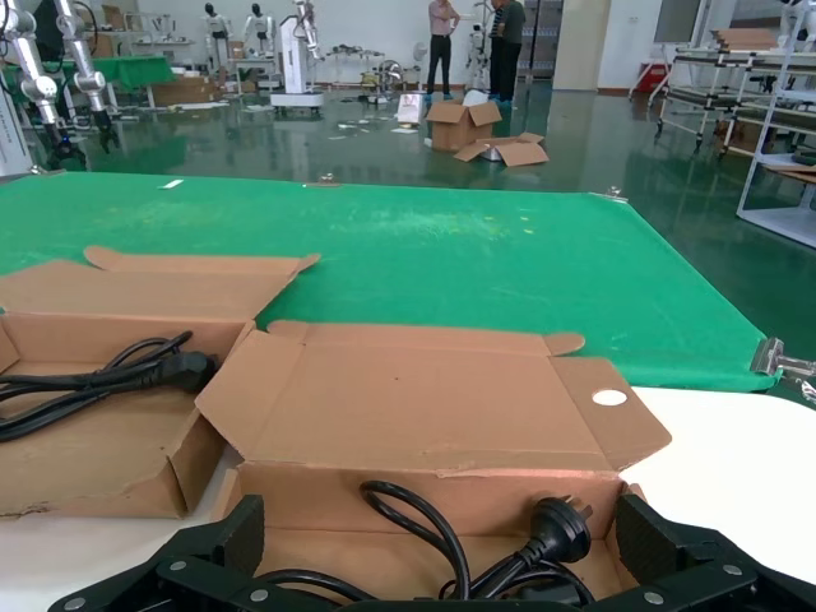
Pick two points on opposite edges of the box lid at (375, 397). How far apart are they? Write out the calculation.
True size ≈ 31.1 cm
Edge pixels: (206, 390), (647, 410)
Apparent size = sqrt((647 - 206)^2 + (410 - 390)^2) = 441 px
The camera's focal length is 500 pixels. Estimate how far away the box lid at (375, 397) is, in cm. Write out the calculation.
Distance = focal length * true size / apparent size = 500 * 31.1 / 441 = 35.3 cm
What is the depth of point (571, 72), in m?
6.453
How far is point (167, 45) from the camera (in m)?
6.195
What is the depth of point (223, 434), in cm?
31.5
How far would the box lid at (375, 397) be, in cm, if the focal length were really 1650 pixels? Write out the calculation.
Distance = focal length * true size / apparent size = 1650 * 31.1 / 441 = 116.4 cm
